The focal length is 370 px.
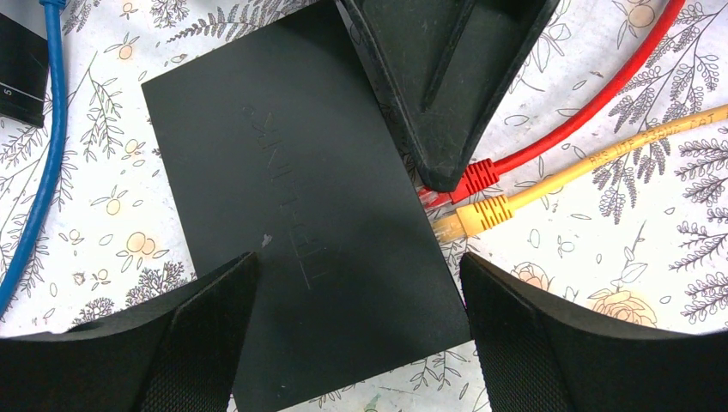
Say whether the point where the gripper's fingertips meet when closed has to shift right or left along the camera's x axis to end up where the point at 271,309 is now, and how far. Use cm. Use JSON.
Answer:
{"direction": "left", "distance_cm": 3.6}

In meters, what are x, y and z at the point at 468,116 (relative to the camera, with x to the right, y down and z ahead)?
(0.037, -0.034, 0.133)

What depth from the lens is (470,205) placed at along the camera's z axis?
159 millimetres

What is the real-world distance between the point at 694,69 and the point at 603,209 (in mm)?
75

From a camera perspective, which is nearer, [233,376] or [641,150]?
[233,376]

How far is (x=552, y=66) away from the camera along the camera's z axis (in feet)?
0.563

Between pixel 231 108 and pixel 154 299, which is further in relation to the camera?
pixel 231 108

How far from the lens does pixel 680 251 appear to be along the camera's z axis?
154 mm

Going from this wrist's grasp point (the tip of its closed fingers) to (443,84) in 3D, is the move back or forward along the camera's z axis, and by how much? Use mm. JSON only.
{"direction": "back", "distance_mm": 20}

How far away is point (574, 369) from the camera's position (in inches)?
2.74

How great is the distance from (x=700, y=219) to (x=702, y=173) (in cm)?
2.0

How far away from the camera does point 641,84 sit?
0.542 ft

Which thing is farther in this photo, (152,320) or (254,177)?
(254,177)

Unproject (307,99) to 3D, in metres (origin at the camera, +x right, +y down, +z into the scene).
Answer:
(-0.026, -0.049, 0.162)

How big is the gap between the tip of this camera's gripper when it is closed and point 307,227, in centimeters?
2.5

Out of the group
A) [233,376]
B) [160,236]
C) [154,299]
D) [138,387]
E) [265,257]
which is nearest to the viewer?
[138,387]

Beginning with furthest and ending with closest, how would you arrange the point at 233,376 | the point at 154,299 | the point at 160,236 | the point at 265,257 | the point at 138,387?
the point at 160,236
the point at 265,257
the point at 233,376
the point at 154,299
the point at 138,387

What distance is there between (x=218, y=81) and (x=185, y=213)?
0.204 ft

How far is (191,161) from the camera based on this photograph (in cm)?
16.6

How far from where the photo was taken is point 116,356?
6.3cm

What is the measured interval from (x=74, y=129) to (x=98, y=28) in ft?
0.199

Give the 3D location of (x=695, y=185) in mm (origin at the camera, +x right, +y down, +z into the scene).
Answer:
(141, -10, 156)

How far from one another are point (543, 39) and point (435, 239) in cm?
11.2

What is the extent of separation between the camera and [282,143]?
161mm

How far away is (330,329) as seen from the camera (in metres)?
0.147

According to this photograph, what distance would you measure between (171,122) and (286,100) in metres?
0.057

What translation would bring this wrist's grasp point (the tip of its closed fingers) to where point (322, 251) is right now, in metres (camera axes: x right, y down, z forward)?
(-0.016, -0.002, 0.002)
